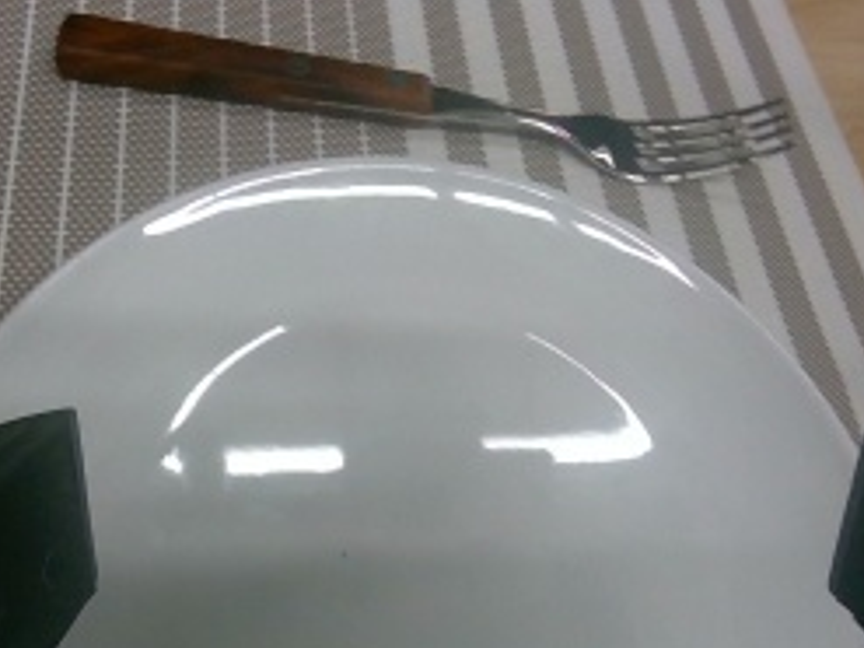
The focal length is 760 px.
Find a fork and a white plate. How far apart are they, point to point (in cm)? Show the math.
Fork: at (117, 54), depth ≈ 19.4 cm
White plate: at (470, 460), depth ≈ 16.9 cm
Offset in the image plane ≈ 13.6 cm
Depth offset = 19.4 - 16.9 = 2.5 cm
Total distance = √(offset in the image plane² + depth offset²) = √(13.6² + 2.5²) = 13.8 cm
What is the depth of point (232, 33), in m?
0.21
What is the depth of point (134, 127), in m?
0.20
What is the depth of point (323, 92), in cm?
20.4
